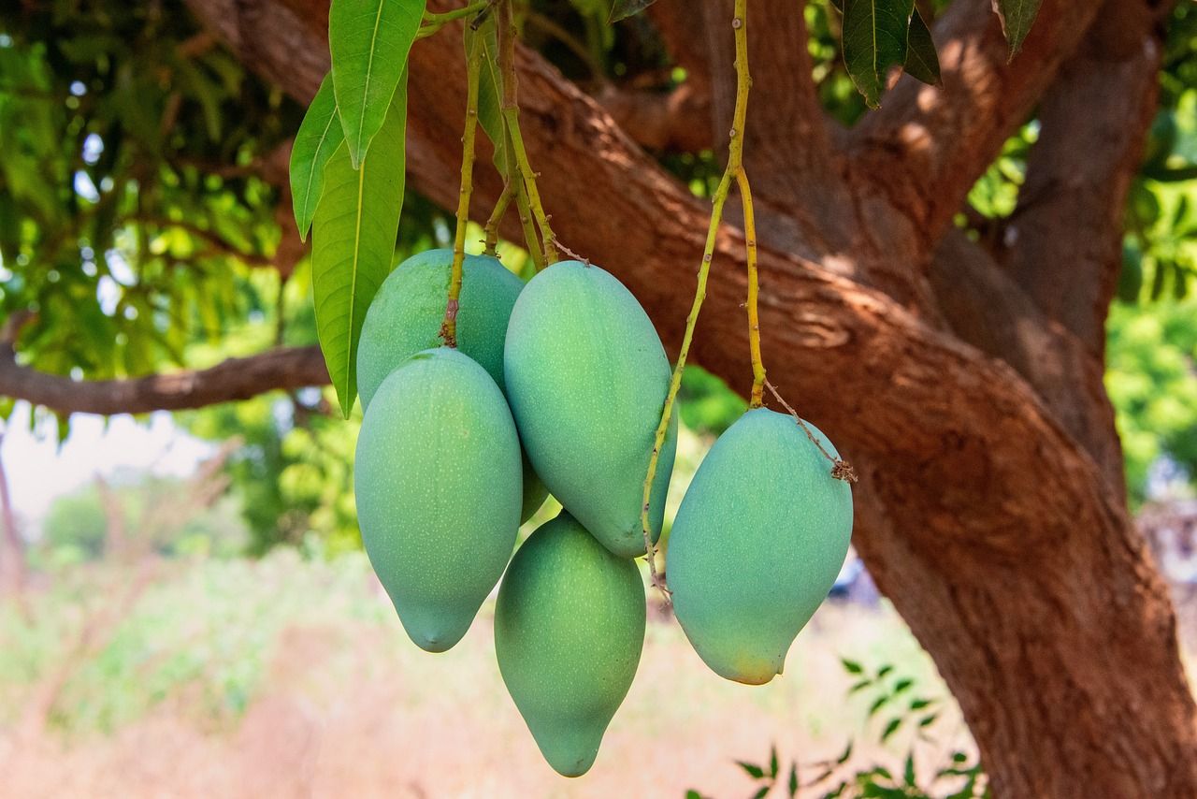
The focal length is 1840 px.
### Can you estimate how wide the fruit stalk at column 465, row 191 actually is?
about 0.2 inches

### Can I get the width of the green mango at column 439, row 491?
about 2.6 inches

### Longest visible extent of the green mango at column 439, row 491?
about 4.7 inches

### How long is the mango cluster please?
about 8.5 inches

